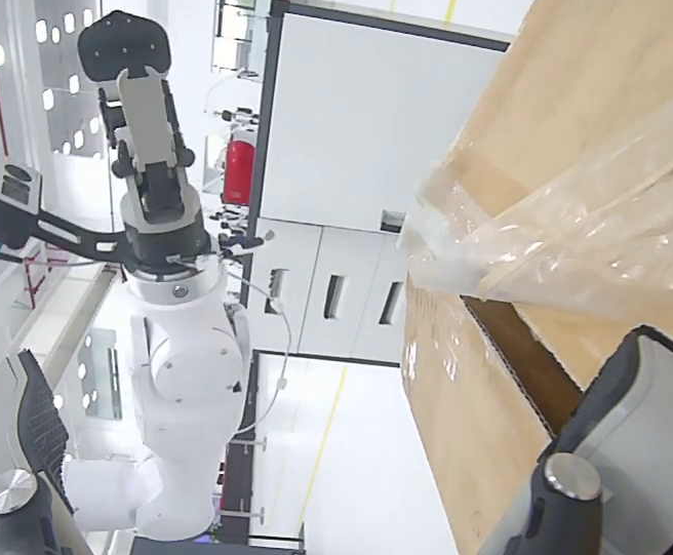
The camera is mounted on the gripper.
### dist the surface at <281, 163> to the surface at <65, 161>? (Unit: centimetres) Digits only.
615.2

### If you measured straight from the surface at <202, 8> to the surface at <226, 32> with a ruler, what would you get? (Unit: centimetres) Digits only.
33.1

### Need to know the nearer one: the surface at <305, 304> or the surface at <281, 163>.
surface at <281, 163>

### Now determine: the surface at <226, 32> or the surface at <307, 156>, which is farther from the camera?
surface at <226, 32>

